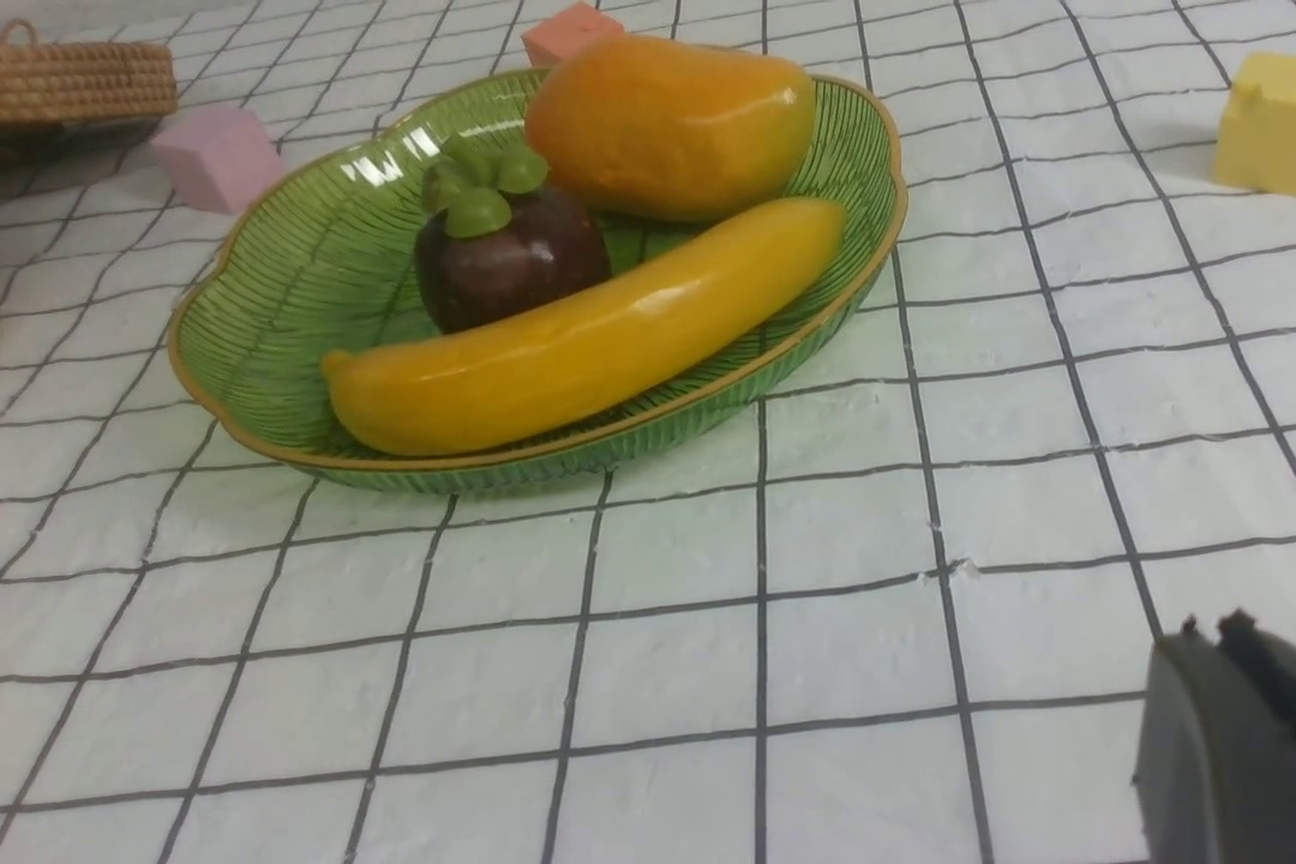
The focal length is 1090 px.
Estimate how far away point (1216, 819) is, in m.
0.082
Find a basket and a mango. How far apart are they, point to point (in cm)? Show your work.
Basket: at (72, 82), depth ≈ 48.0 cm
Mango: at (669, 124), depth ≈ 37.4 cm
Offset across the image ≈ 28.0 cm
Depth offset = 48.0 - 37.4 = 10.6 cm
Distance = √(offset across the image² + depth offset²) = √(28.0² + 10.6²) = 29.9 cm
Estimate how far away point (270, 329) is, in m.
0.391
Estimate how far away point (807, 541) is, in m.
0.296
